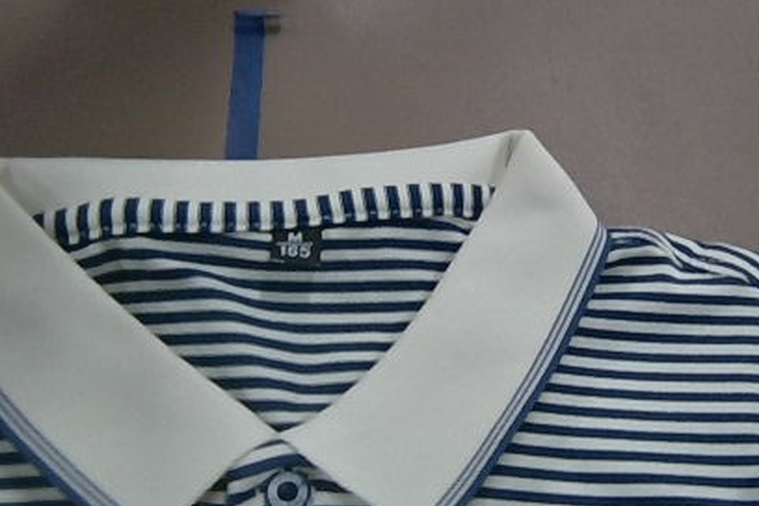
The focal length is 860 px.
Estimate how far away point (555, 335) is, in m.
0.244
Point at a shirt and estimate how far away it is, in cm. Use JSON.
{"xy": [345, 436], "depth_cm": 22.6}
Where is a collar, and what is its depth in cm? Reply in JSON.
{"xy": [97, 402], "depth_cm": 22.1}
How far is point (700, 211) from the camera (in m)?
0.285
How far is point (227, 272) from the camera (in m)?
0.248
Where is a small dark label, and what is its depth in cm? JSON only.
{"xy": [294, 246], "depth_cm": 24.8}
